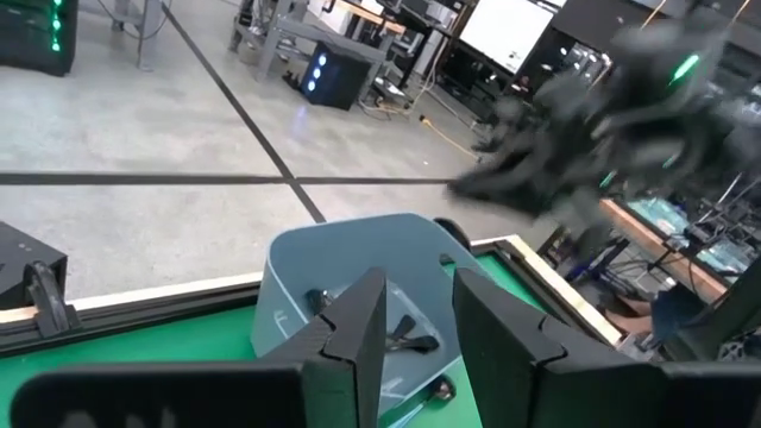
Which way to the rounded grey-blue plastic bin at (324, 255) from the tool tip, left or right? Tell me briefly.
Pretty sure it's left.
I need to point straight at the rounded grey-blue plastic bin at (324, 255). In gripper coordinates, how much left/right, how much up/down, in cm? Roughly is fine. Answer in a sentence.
Move the gripper 8 centimetres to the left and 13 centimetres down.
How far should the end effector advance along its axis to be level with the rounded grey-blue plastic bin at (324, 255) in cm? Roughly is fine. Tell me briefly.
Estimated 30 centimetres.
